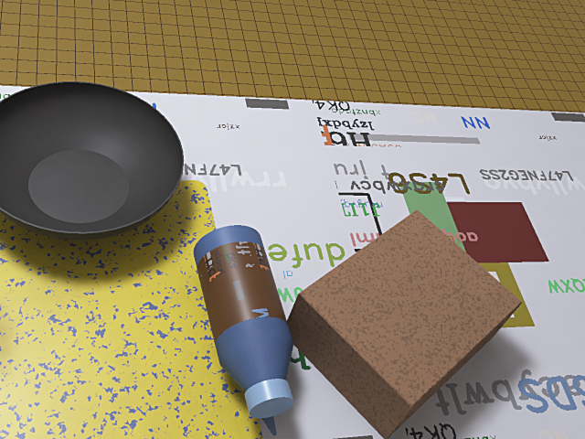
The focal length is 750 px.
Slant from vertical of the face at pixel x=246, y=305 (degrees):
76
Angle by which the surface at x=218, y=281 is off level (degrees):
48
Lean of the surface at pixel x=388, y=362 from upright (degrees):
90
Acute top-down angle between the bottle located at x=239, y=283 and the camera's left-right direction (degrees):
74
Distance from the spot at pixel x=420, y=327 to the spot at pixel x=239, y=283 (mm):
129
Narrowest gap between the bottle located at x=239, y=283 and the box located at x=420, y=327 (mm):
6
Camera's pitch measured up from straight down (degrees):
41
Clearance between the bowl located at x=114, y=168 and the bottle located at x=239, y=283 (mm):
37
